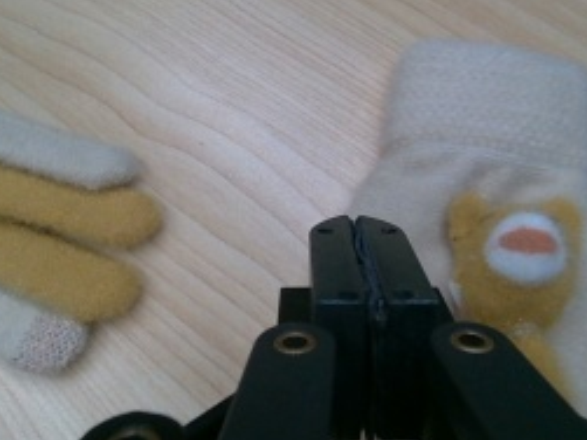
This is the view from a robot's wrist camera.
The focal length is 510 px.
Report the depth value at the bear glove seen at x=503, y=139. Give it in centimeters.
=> It's 16.9 cm away.
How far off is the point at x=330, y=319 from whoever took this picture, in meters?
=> It's roughly 0.076 m from the lens.
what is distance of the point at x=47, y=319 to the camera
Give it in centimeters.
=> About 15.9 cm from the camera.
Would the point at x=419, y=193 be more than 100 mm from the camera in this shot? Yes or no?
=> yes
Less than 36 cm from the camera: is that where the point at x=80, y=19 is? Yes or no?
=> yes
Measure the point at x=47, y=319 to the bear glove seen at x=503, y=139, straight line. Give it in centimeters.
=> Looks like 15.8 cm.
